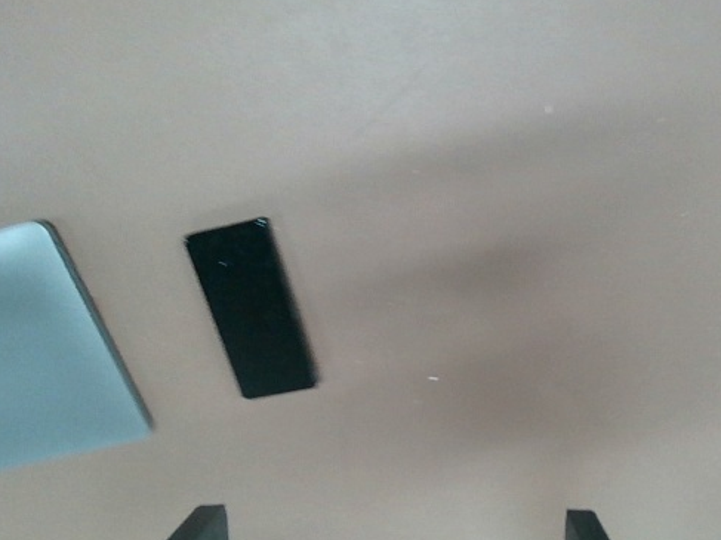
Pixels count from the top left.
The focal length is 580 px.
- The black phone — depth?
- Close to 0.479 m.
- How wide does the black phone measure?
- The black phone: about 0.073 m.
